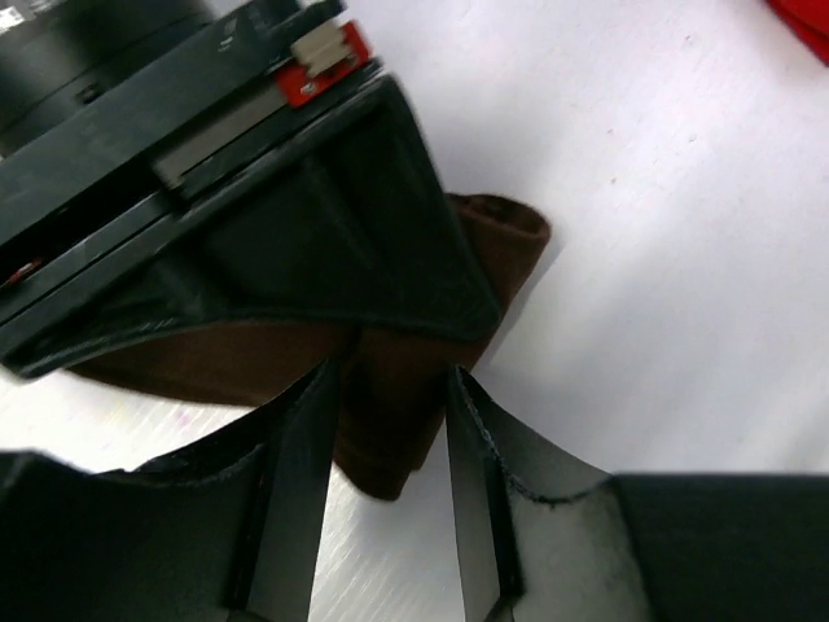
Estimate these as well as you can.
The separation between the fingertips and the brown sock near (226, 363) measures 0.07 meters.
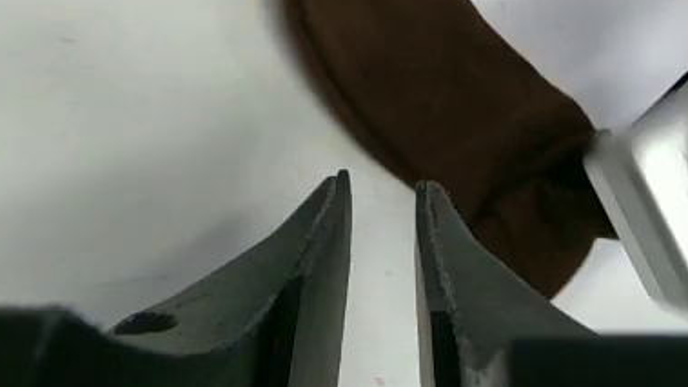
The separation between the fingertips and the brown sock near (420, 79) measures 0.12 meters.
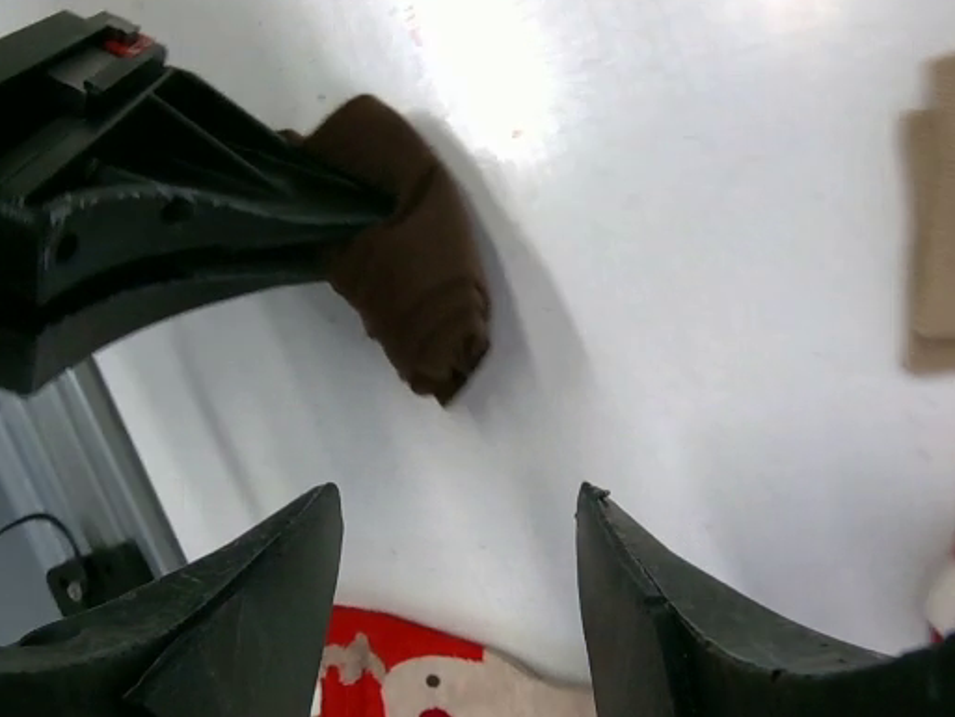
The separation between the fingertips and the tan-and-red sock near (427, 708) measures 0.19 meters.
